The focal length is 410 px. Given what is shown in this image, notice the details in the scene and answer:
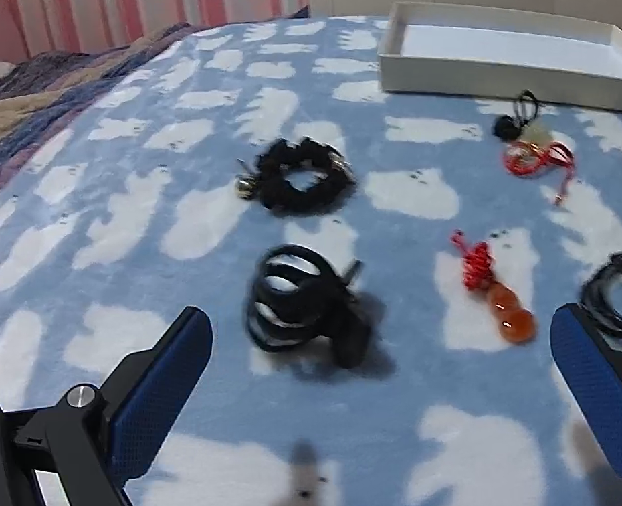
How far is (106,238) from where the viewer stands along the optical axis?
0.244 meters

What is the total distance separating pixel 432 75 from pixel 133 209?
26.5cm

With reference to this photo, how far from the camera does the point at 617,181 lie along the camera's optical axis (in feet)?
0.730

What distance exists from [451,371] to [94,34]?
2583 mm

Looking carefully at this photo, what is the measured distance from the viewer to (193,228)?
242 millimetres

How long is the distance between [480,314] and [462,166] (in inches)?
4.72

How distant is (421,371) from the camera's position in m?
0.161

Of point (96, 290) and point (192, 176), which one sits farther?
point (192, 176)

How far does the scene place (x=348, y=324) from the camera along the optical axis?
0.522 ft

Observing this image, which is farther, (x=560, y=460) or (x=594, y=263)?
(x=594, y=263)

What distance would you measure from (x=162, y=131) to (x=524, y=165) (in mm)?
296

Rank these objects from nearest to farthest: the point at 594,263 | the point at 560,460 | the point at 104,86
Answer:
the point at 560,460, the point at 594,263, the point at 104,86

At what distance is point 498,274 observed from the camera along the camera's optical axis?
189 millimetres

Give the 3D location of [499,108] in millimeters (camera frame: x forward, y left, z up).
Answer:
(310, -159, 121)

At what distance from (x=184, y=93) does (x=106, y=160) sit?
0.130 meters

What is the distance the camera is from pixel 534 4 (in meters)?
0.955

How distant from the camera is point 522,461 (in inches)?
4.88

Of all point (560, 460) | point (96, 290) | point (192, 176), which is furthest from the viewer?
point (192, 176)

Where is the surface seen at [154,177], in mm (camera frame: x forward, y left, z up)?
(287, 117, 52)

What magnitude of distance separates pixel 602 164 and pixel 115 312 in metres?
0.329

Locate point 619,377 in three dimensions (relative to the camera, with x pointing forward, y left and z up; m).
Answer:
(0.067, -0.063, -0.030)

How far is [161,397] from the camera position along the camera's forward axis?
8.9 centimetres

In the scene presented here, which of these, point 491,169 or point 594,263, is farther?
point 491,169
